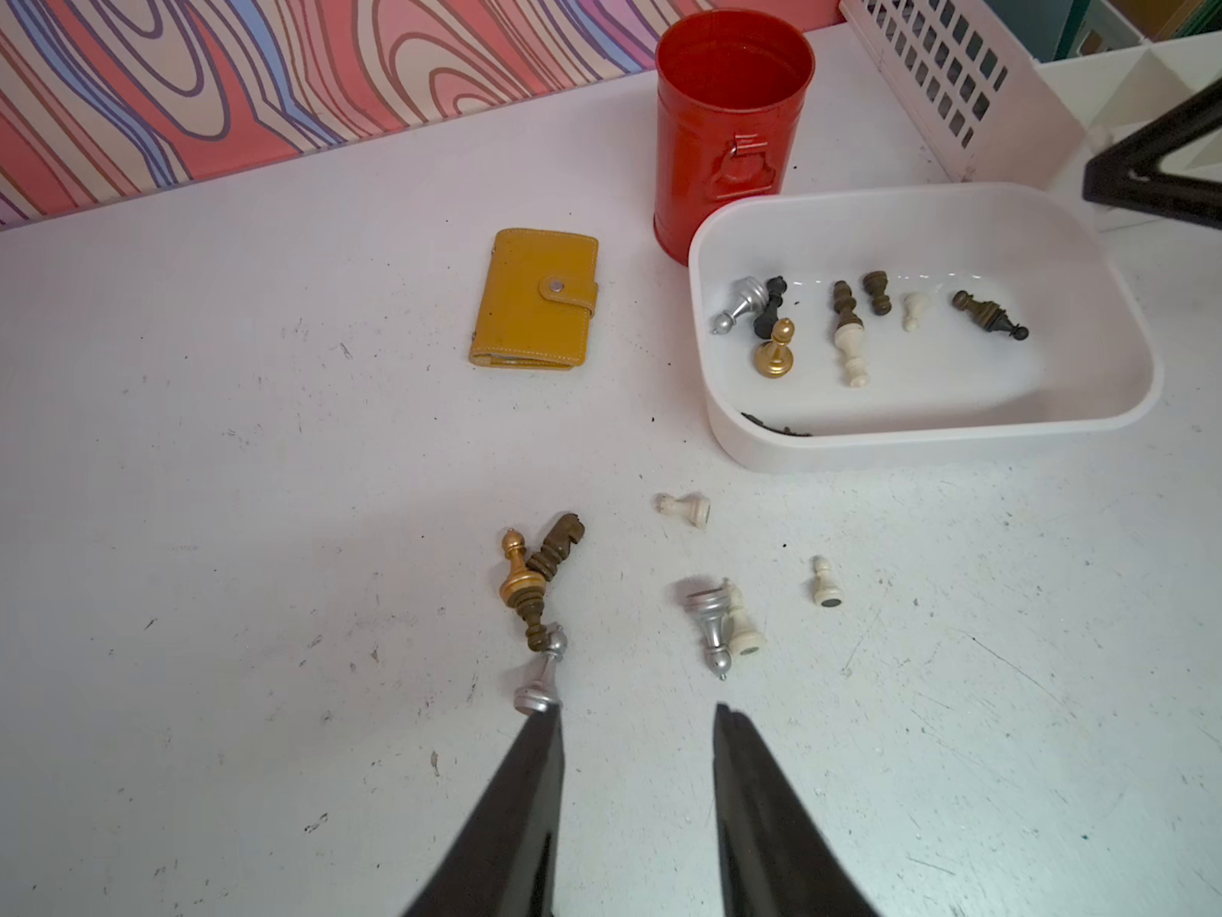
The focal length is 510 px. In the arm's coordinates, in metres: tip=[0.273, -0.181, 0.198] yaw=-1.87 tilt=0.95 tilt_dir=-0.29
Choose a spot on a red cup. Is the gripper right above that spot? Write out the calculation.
Red cup: pixel (734, 62)
Going straight down, the gripper lands at: (634, 738)
Error right in the picture ≈ 0.068 m
Error up in the picture ≈ 0.374 m
Picture right, in the arm's axes = (cos(yaw), sin(yaw)) = (cos(-1.87), sin(-1.87)) = (-0.295, -0.956)
Picture up, in the arm's axes = (-sin(yaw), cos(yaw)) = (0.956, -0.295)
Move = error right · picture right + error up · picture up = 0.068 · (-0.295, -0.956) + 0.374 · (0.956, -0.295) = (0.337, -0.175) m
Goal = tip + move = (0.273, -0.181) + (0.337, -0.175) = (0.610, -0.356) m
Length of the move = √(0.337² + (-0.175)²) = 0.380 m
Lined up (within 0.02 m)? 0.380 ≥ 0.02, so no
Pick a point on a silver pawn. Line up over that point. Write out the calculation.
Silver pawn: pixel (709, 606)
Going straight down, the gripper lands at: (634, 738)
Error right in the picture ≈ 0.040 m
Error up in the picture ≈ 0.057 m
Picture right, in the arm's axes = (cos(yaw), sin(yaw)) = (cos(-1.87), sin(-1.87)) = (-0.295, -0.956)
Picture up, in the arm's axes = (-sin(yaw), cos(yaw)) = (0.956, -0.295)
Move = error right · picture right + error up · picture up = 0.040 · (-0.295, -0.956) + 0.057 · (0.956, -0.295) = (0.043, -0.055) m
Goal = tip + move = (0.273, -0.181) + (0.043, -0.055) = (0.316, -0.236) m
Length of the move = √(0.043² + (-0.055)²) = 0.070 m
Lined up before moving (within 0.02 m)? 0.070 ≥ 0.02, so no
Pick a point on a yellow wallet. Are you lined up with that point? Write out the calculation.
Yellow wallet: pixel (541, 294)
Going straight down, the gripper lands at: (634, 738)
Error right in the picture ≈ -0.064 m
Error up in the picture ≈ 0.256 m
Picture right, in the arm's axes = (cos(yaw), sin(yaw)) = (cos(-1.87), sin(-1.87)) = (-0.295, -0.956)
Picture up, in the arm's axes = (-sin(yaw), cos(yaw)) = (0.956, -0.295)
Move = error right · picture right + error up · picture up = -0.064 · (-0.295, -0.956) + 0.256 · (0.956, -0.295) = (0.264, -0.014) m
Goal = tip + move = (0.273, -0.181) + (0.264, -0.014) = (0.537, -0.195) m
Length of the move = √(0.264² + (-0.014)²) = 0.264 m
Lined up (within 0.02 m)? 0.264 ≥ 0.02, so no
